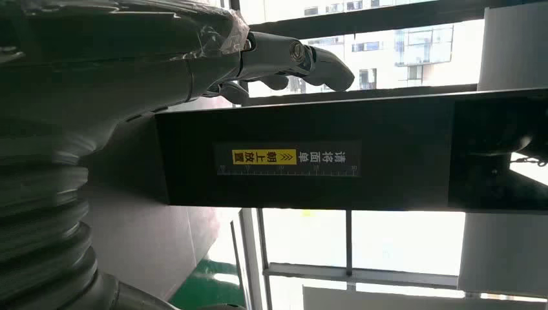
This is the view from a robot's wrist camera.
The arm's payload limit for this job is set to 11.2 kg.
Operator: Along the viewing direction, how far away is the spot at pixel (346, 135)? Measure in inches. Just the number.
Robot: 13.6
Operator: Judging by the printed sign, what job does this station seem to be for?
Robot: Placing parcels with shipping labels facing up
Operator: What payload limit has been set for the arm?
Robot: The payload limit is 11.2 kg.
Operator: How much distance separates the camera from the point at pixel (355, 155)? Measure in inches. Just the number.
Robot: 13.7
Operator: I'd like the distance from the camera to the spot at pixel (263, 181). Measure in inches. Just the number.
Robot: 15.3
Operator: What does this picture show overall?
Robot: A dark robotic arm and hand are beside a long black panel with a Chinese label, in front of bright windows.
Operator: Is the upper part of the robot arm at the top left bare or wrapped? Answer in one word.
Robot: Wrapped
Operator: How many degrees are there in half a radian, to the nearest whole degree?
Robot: About 29 degrees
